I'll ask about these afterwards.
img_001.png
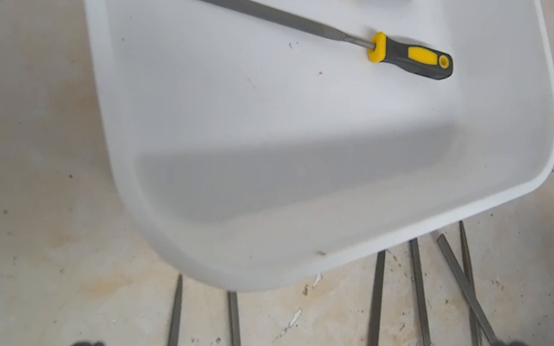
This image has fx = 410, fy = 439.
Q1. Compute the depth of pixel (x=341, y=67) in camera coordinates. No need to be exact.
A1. 24 centimetres

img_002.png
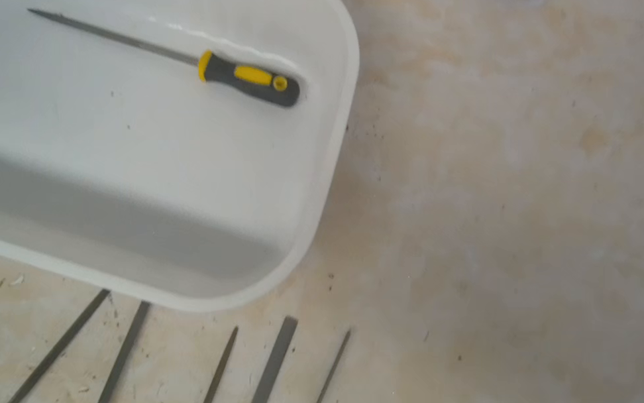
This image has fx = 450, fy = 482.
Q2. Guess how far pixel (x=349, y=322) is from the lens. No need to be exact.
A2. 25 centimetres

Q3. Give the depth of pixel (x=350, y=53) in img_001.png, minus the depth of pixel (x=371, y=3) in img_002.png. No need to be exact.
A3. -5 centimetres

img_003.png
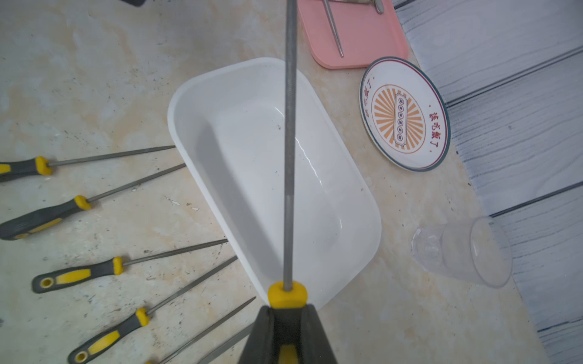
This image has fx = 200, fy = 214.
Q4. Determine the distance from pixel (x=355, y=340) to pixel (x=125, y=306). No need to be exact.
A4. 27 centimetres

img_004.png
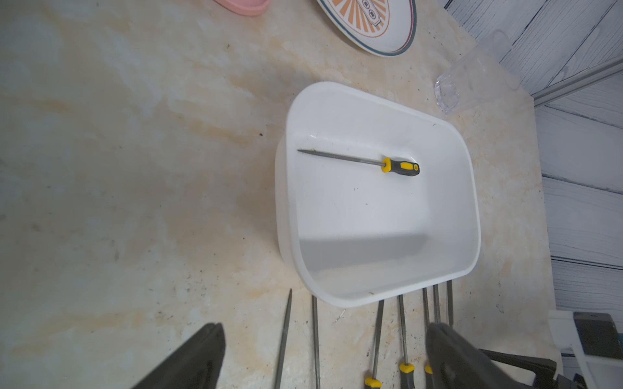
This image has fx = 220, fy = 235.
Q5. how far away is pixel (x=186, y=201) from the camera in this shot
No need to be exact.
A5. 17 centimetres

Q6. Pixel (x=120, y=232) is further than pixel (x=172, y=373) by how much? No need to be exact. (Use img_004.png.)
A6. 8 centimetres

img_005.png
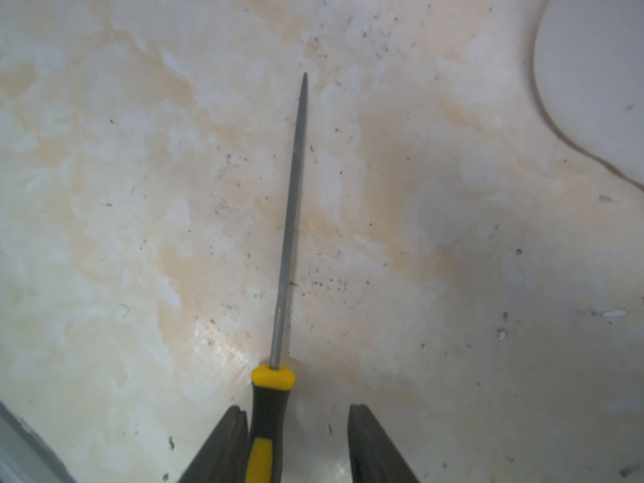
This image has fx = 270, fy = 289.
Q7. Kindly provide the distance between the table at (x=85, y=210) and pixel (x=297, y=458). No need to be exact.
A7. 13 centimetres

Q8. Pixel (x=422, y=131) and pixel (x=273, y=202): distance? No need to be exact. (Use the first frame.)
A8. 12 centimetres

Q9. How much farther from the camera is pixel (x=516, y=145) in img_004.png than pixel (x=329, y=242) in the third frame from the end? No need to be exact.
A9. 25 centimetres

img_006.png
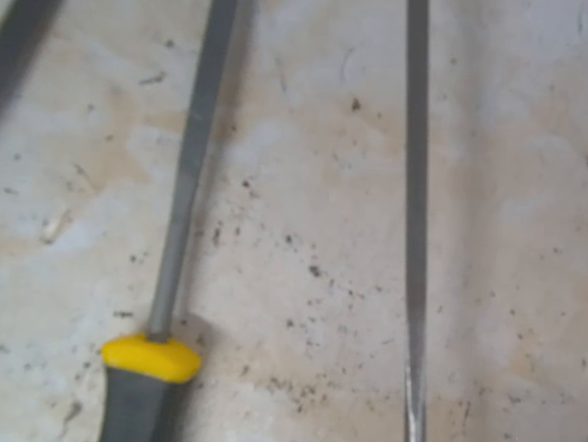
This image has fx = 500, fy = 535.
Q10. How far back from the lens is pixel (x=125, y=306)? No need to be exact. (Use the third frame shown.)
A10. 20 centimetres

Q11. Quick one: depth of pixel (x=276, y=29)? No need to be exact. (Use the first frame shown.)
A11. 21 centimetres

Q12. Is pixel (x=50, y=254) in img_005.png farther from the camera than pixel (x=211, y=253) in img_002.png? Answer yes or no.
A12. no

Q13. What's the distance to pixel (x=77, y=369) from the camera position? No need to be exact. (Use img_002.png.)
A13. 23 centimetres

